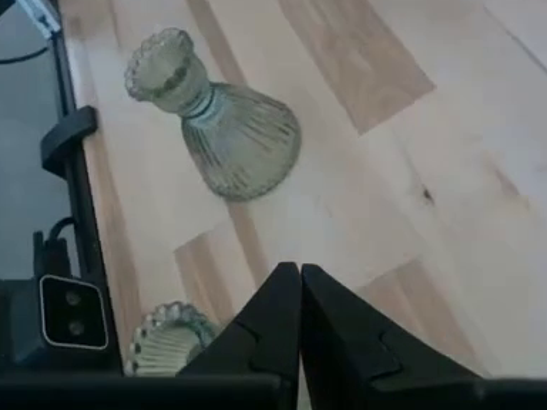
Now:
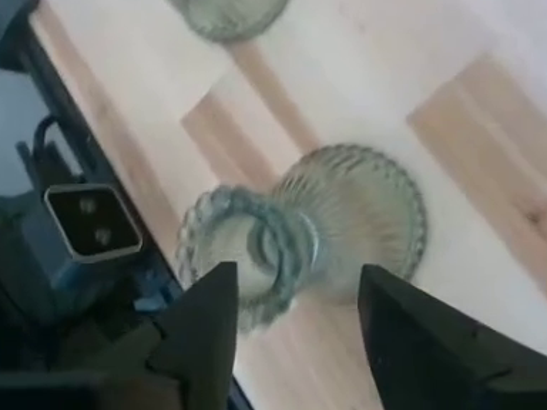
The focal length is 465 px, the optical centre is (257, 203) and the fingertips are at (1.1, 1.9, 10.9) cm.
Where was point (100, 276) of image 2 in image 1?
[59, 364]
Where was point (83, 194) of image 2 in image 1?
[72, 287]
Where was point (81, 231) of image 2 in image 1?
[59, 319]
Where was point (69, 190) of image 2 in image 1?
[63, 280]
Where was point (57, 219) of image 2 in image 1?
[43, 303]
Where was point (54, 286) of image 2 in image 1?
[17, 361]
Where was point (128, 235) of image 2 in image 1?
[98, 335]
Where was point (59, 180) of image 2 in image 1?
[57, 270]
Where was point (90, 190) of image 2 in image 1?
[80, 285]
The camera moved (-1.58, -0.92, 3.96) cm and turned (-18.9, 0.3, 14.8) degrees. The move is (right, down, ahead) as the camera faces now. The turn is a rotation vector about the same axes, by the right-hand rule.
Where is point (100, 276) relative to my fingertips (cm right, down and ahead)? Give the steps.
Match in image 1: (59, 364)
Lens distortion: small
Without the rotation = (59, 364) rotated by (18.9, -0.3, -14.8) degrees = (96, 248)
Parallax in y = 248 - 276 = -28 px
Pixels from centre = 248 - 203 = 45 px
Depth = (focal length × move down - pixels from centre × move ahead) / parallax = (465 × (-0.92) - 45 × 3.96) / (-28) = (-427.8 - 178.2) / (-28) = -606 / (-28) = 21.6 cm
Right of the camera = (x - centre x) × depth / focal length = (100 - 257) × 21.6 / 465 = -7.3 cm
Down from the camera = (y - centre y) × depth / focal length = (276 - 203) × 21.6 / 465 = 3.4 cm
From the fingertips = (right, down, depth) - fingertips = (-7.3, 3.4, 21.6) - (1.1, 1.9, 10.9) = (-8.4, 1.5, 10.7) cm
Between the fingers? no
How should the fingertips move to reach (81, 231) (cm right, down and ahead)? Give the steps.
Match in image 1: (59, 319)
Lens distortion: small
Without the rotation = (59, 319) rotated by (18.9, -0.3, -14.8) degrees = (80, 210)
Parallax in y = 210 - 231 = -21 px
Pixels from centre = 210 - 203 = 7 px
Depth = (focal length × move down - pixels from centre × move ahead) / parallax = (465 × (-0.92) - 7 × 3.96) / (-21) = (-427.8 - 27.72) / (-21) = -455.52 / (-21) = 21.7 cm
Right of the camera = (x - centre x) × depth / focal length = (81 - 257) × 21.7 / 465 = -8.2 cm
Down from the camera = (y - centre y) × depth / focal length = (231 - 203) × 21.7 / 465 = 1.3 cm
From the fingertips = (right, down, depth) - fingertips = (-8.2, 1.3, 21.7) - (1.1, 1.9, 10.9) = (-9.3, -0.6, 10.8) cm
Between the fingers? no
